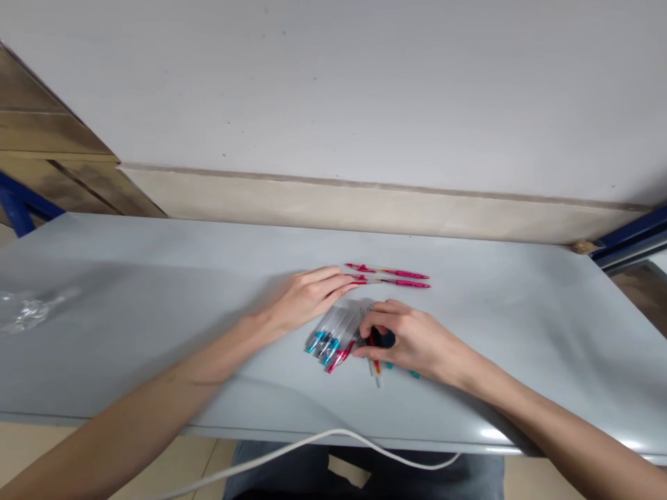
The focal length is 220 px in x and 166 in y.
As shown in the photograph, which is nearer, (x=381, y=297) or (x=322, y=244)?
(x=381, y=297)

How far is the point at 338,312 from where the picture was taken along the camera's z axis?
326mm

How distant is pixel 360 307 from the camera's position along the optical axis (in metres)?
0.332

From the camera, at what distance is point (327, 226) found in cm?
46.7

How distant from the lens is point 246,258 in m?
0.406

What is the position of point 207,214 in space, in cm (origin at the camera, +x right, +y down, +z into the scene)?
(-26.1, -9.9, 48.6)

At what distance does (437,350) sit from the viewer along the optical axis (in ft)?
0.704

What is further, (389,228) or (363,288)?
(389,228)

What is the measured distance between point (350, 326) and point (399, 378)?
0.098 metres

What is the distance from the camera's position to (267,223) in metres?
0.480

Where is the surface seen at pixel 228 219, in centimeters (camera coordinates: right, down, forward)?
(-22.0, -8.5, 49.0)

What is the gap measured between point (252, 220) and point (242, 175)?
0.123m

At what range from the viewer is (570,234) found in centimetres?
39.7

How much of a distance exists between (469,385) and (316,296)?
7.34 inches

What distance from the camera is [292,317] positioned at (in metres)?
0.267

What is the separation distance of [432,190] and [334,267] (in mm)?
251

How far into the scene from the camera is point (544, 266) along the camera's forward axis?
39.1 centimetres

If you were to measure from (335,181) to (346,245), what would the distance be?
0.156 meters

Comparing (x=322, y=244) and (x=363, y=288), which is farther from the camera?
(x=322, y=244)

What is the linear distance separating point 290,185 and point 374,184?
0.486 ft

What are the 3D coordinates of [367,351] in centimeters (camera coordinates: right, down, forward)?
(4.1, 15.8, 25.8)
